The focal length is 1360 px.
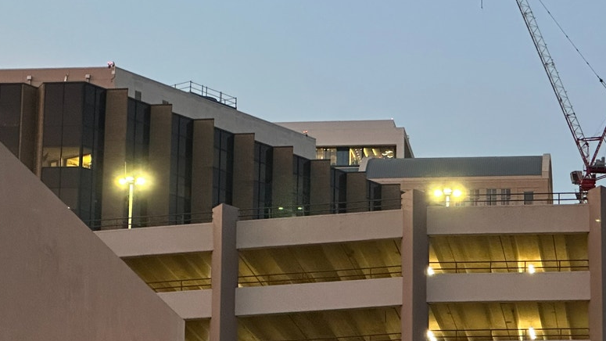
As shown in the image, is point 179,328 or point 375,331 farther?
point 375,331

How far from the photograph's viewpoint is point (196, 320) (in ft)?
255

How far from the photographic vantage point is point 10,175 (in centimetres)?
877

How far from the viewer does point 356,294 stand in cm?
7302

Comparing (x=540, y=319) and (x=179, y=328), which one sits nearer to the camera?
(x=179, y=328)

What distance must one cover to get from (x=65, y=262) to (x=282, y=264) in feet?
230

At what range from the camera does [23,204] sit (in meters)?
8.99

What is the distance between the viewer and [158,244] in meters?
78.1

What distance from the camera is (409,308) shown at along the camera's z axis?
71.1 meters

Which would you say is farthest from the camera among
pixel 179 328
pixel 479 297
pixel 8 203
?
pixel 479 297

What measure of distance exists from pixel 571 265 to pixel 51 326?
70628 millimetres

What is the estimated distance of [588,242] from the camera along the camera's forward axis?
240 feet

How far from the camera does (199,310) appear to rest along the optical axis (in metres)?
75.6

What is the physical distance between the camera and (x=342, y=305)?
2856 inches

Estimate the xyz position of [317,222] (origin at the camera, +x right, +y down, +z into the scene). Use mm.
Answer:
(775, 2865, 74924)

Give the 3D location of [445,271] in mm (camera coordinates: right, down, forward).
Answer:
(8232, 5811, 78315)

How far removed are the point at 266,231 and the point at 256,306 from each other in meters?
4.57

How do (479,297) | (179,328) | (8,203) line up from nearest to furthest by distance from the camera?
(8,203) < (179,328) < (479,297)

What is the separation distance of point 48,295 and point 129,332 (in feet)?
7.19

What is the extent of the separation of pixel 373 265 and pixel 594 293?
14.1 m

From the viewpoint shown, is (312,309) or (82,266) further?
(312,309)

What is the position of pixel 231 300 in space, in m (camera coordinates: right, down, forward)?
(-3.91, 7.16, 74.81)

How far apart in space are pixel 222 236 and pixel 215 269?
1.88m
